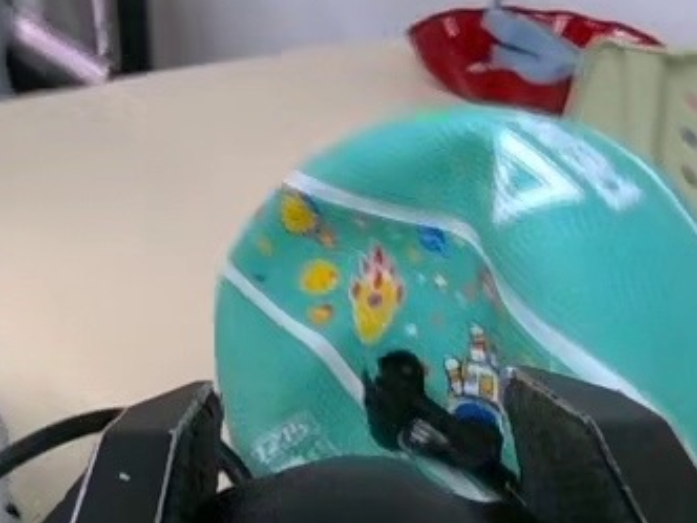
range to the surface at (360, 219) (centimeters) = 27.4
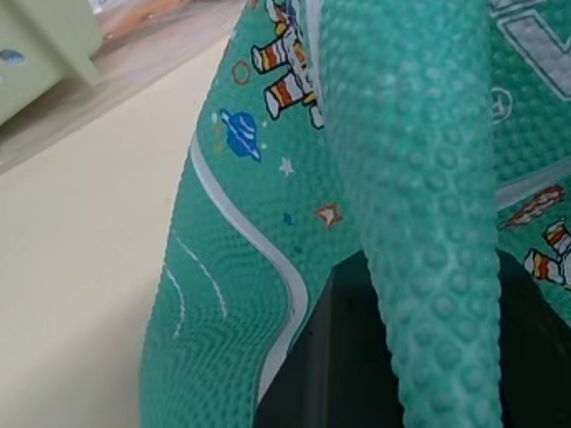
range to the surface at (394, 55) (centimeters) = 6.5
